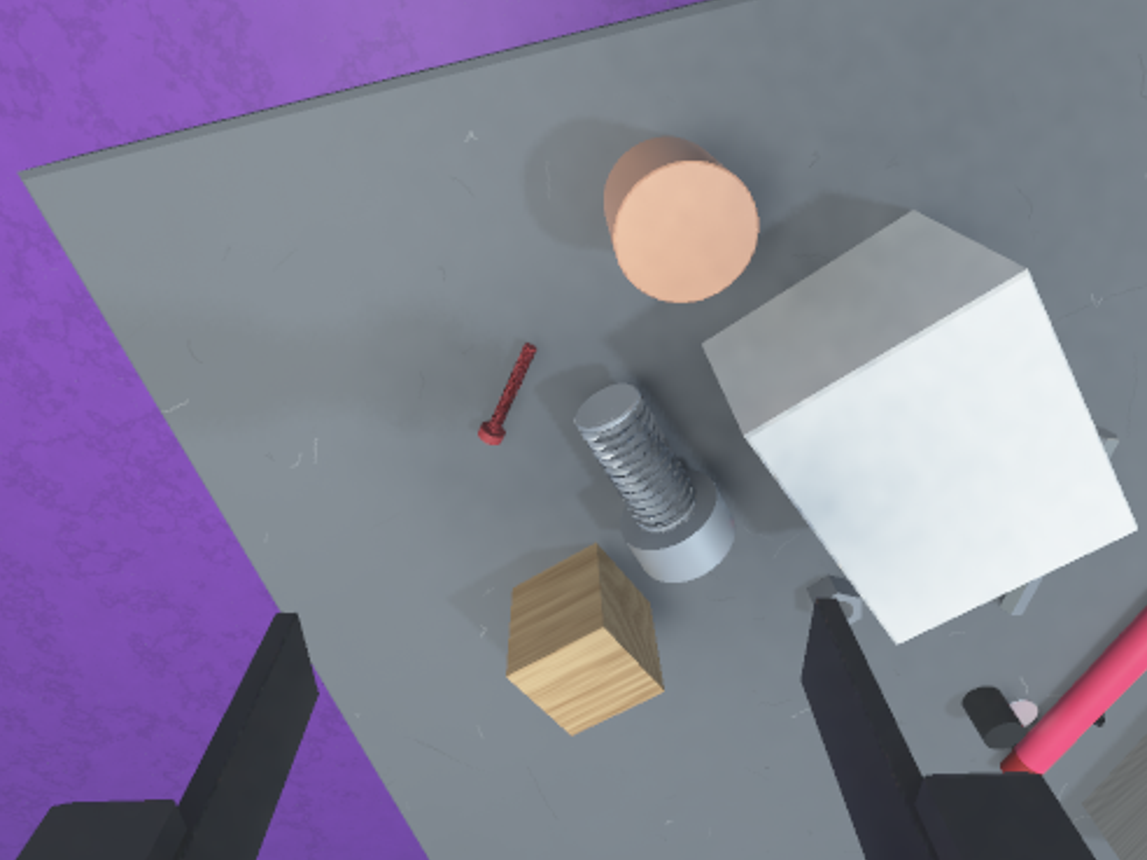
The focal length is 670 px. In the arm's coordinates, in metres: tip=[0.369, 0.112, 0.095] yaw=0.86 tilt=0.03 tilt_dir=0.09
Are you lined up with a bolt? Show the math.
Bolt: at (507, 399)
Spot straight below the gripper: (557, 382)
Gap right in the picture ≈ -0.014 m
Gap up in the picture ≈ -0.002 m
Picture right, in the arm's axes = (cos(yaw), sin(yaw)) = (cos(0.86), sin(0.86)) = (0.652, 0.758)
Picture up, in the arm's axes = (-sin(yaw), cos(yaw)) = (-0.758, 0.652)
Move = gap right × picture right + gap up × picture up = -0.014 × (0.652, 0.758) + (-0.002) × (-0.758, 0.652) = (-0.008, -0.012) m
New position = tip + move = (0.369, 0.112) + (-0.008, -0.012) = (0.361, 0.100) m
Length of the move = √((-0.008)² + (-0.012)²) = 0.014 m
Lined up (within 0.02 m)? 0.014 < 0.02, so yes
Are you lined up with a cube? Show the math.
Cube: at (583, 642)
Spot straight below the gripper: (557, 382)
Gap right in the picture ≈ 0.006 m
Gap up in the picture ≈ -0.066 m
Picture right, in the arm's axes = (cos(yaw), sin(yaw)) = (cos(0.86), sin(0.86)) = (0.652, 0.758)
Picture up, in the arm's axes = (-sin(yaw), cos(yaw)) = (-0.758, 0.652)
Move = gap right × picture right + gap up × picture up = 0.006 × (0.652, 0.758) + (-0.066) × (-0.758, 0.652) = (0.054, -0.038) m
New position = tip + move = (0.369, 0.112) + (0.054, -0.038) = (0.423, 0.074) m
Length of the move = √(0.054² + (-0.038)²) = 0.066 m
Lined up (within 0.02 m)? 0.066 ≥ 0.02, so no
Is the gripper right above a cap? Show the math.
Cap: at (994, 716)
Spot straight below the gripper: (557, 382)
Gap right in the picture ≈ 0.160 m
Gap up in the picture ≈ -0.142 m
Picture right, in the arm's axes = (cos(yaw), sin(yaw)) = (cos(0.86), sin(0.86)) = (0.652, 0.758)
Picture up, in the arm's axes = (-sin(yaw), cos(yaw)) = (-0.758, 0.652)
Move = gap right × picture right + gap up × picture up = 0.160 × (0.652, 0.758) + (-0.142) × (-0.758, 0.652) = (0.212, 0.029) m
New position = tip + move = (0.369, 0.112) + (0.212, 0.029) = (0.581, 0.141) m
Length of the move = √(0.212² + 0.029²) = 0.214 m
Lined up (within 0.02 m)? 0.214 ≥ 0.02, so no
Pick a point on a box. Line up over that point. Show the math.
Box: at (924, 423)
Spot straight below the gripper: (557, 382)
Gap right in the picture ≈ 0.080 m
Gap up in the picture ≈ 0.014 m (measured in the arm's xy plane; from this camera angle, the point appears below the landing spot)
Picture right, in the arm's axes = (cos(yaw), sin(yaw)) = (cos(0.86), sin(0.86)) = (0.652, 0.758)
Picture up, in the arm's axes = (-sin(yaw), cos(yaw)) = (-0.758, 0.652)
Move = gap right × picture right + gap up × picture up = 0.080 × (0.652, 0.758) + 0.014 × (-0.758, 0.652) = (0.042, 0.070) m
New position = tip + move = (0.369, 0.112) + (0.042, 0.070) = (0.411, 0.182) m
Length of the move = √(0.042² + 0.070²) = 0.082 m
Lined up before the move (within 0.02 m)? 0.082 ≥ 0.02, so no
